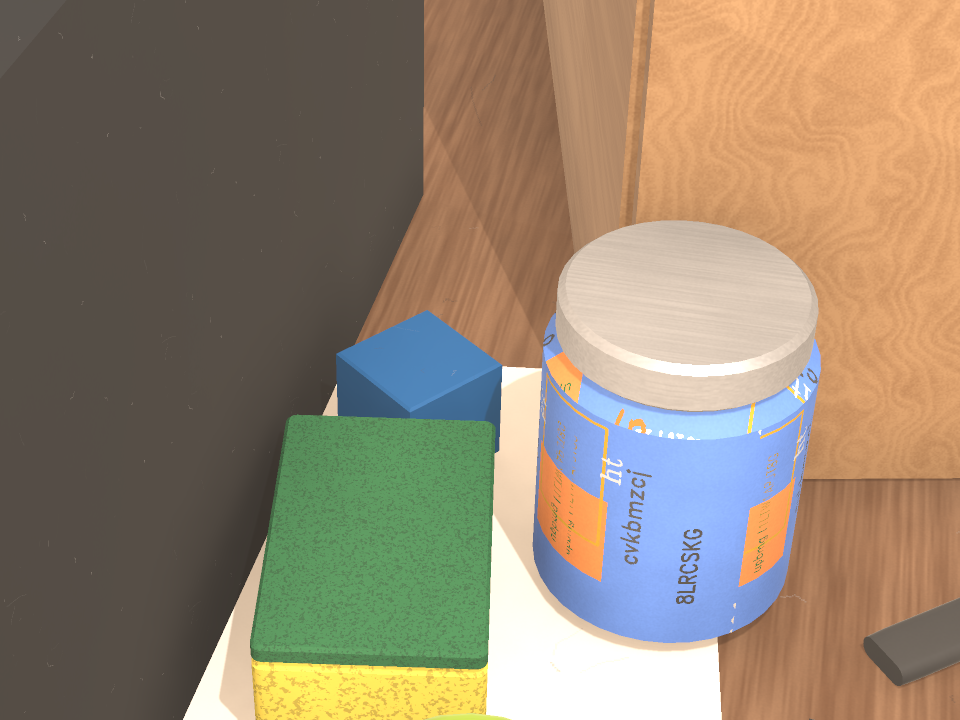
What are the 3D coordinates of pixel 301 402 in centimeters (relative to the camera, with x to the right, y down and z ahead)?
(-5.4, 1.3, 58.5)

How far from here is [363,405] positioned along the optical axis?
58.2 centimetres

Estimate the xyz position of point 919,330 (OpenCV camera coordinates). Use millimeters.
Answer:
(127, -9, 561)

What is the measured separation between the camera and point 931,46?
1.651 feet

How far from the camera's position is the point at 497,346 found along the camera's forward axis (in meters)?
0.647

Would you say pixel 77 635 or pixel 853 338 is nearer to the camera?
pixel 77 635

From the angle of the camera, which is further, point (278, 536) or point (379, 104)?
point (379, 104)

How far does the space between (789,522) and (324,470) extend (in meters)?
0.128

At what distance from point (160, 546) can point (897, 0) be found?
23.0 centimetres

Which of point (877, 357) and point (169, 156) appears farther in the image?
point (877, 357)

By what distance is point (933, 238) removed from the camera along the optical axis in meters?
0.541

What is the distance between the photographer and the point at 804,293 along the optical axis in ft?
1.648

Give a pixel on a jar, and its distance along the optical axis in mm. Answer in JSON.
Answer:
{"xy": [674, 429], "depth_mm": 487}

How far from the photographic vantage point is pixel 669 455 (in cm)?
49.0

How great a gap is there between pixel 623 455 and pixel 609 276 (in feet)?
0.156

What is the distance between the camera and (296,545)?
1.687 feet

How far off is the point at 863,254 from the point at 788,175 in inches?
1.40

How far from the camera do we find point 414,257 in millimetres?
686
